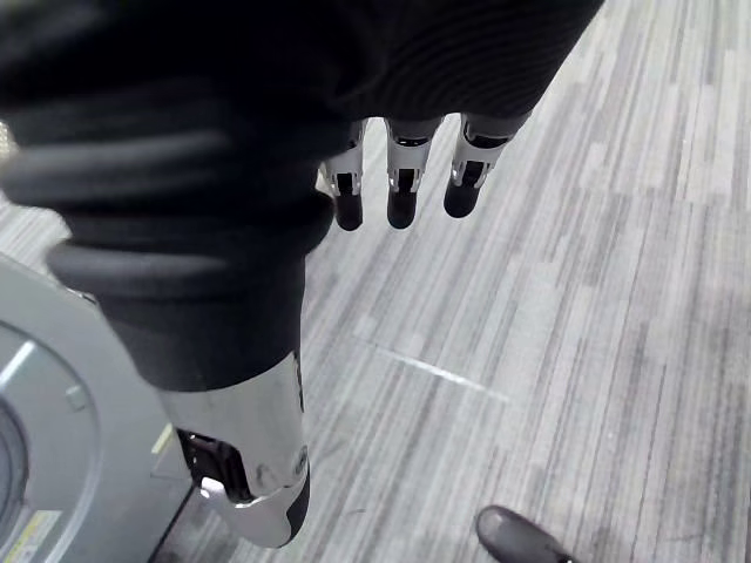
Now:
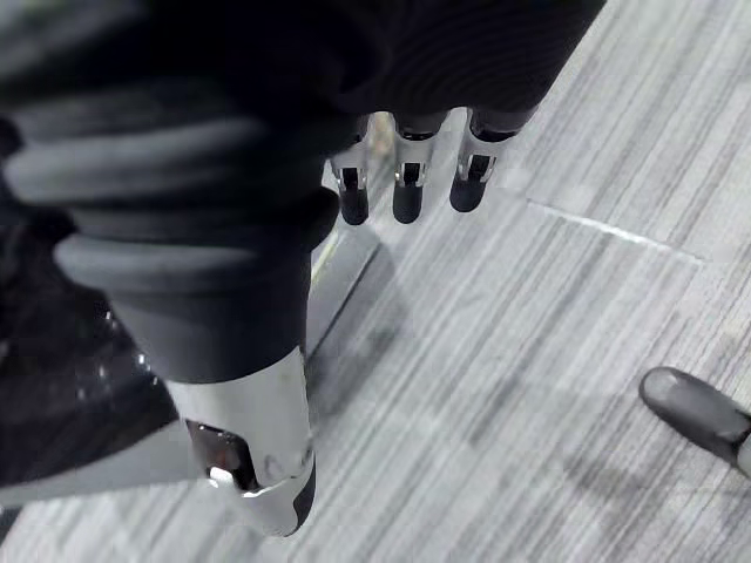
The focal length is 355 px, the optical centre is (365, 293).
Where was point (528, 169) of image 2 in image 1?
[374, 318]
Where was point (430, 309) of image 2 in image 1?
hidden
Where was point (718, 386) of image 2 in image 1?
[538, 517]
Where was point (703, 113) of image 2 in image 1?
[492, 276]
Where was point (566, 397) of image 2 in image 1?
[422, 546]
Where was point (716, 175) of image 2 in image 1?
[507, 325]
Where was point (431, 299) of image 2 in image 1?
hidden
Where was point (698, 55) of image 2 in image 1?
[484, 232]
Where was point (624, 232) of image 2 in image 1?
[449, 374]
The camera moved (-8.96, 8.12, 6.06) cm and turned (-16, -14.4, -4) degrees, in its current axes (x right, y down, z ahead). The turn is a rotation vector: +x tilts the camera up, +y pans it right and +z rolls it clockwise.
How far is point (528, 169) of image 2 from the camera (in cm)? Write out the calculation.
Match in image 1: (374, 318)
Lens distortion: small
With the camera's turn undone = (374, 318) rotated by (16, 14.4, 4) degrees = (469, 220)
Shift in x = 469 - 528 = -59 px
Pixels from centre = 469 - 365 = 104 px
Depth = (focal length * move right - pixels from centre * move ahead) / shift = (355 * (-8.96) - 104 * 6.06) / (-59) = (-3180.8 - 630.24) / (-59) = -3811.04 / (-59) = 64.6 cm
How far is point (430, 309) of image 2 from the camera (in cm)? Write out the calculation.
Match in image 1: hidden, so can't triangulate
Depth ≈ 65.1 cm
